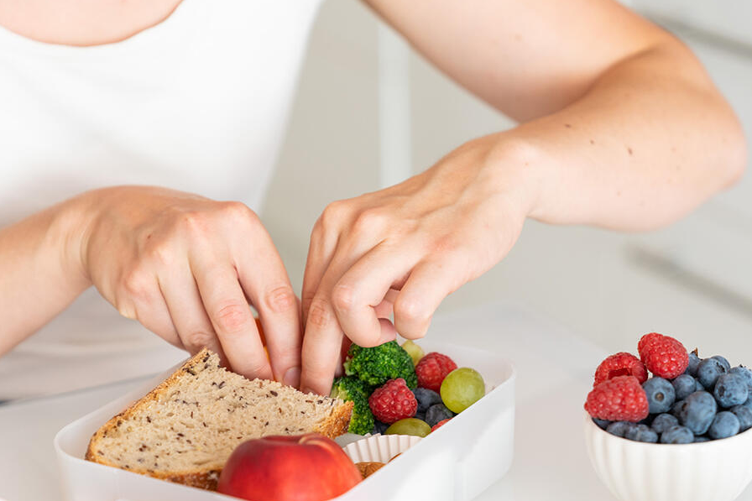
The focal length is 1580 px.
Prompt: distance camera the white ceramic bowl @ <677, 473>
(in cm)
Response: 80 cm.

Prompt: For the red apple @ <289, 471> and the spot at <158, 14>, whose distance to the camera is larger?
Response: The spot at <158, 14>.

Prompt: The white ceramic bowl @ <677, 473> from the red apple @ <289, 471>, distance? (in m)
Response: 0.20 m.

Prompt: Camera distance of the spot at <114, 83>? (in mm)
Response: 1180 mm.

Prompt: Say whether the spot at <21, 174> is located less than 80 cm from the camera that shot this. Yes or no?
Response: No.

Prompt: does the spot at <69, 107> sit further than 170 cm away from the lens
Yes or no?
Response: No.

